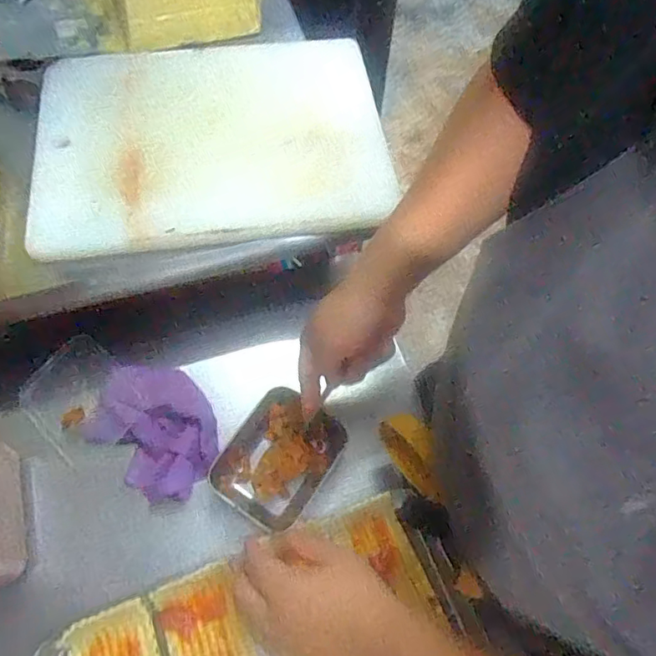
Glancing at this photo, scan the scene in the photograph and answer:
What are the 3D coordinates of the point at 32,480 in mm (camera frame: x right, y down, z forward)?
(-317, 163, 565)

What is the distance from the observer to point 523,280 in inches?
11.11

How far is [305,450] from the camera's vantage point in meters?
0.539

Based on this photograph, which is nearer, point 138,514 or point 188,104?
point 138,514

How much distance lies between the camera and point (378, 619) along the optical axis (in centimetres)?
39.1

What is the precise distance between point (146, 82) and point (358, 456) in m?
0.522

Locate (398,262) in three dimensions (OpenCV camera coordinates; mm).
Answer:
(63, -59, 480)

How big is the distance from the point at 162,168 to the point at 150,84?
0.421 ft

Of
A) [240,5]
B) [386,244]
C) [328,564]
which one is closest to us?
[328,564]

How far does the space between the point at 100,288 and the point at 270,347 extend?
0.198 meters

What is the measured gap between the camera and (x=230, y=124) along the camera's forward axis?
637 millimetres

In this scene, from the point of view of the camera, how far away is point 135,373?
1.958 feet

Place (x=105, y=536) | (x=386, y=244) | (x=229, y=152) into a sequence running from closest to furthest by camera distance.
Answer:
(x=386, y=244)
(x=105, y=536)
(x=229, y=152)

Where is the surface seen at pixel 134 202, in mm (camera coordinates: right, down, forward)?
(-213, -138, 579)

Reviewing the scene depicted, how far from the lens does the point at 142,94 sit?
647 millimetres

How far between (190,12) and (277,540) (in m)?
0.634

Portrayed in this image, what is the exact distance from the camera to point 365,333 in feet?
1.637

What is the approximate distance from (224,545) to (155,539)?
0.076 meters

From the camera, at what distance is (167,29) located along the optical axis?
2.195 ft

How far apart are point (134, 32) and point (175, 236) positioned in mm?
300

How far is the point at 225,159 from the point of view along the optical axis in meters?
0.615

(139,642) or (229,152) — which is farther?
(229,152)

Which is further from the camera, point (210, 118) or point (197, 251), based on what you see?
point (210, 118)
